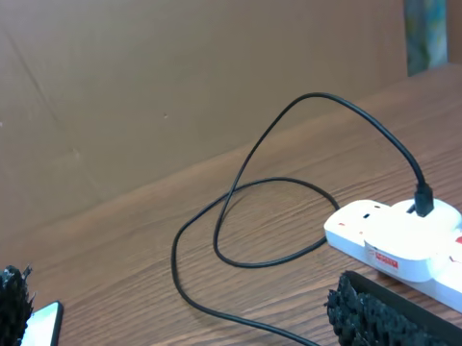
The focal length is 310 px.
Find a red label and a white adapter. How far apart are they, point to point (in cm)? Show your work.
Red label: at (382, 259), depth ≈ 24.9 cm
White adapter: at (440, 258), depth ≈ 23.2 cm
Gap in the image plane ≈ 3.3 cm
Depth gap = 24.9 - 23.2 = 1.7 cm
Distance = √(gap in the image plane² + depth gap²) = √(3.3² + 1.7²) = 3.7 cm
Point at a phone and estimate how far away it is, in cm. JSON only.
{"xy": [38, 322], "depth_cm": 38.9}
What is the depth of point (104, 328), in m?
0.353
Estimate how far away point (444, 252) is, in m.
0.234
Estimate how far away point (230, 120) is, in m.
0.629
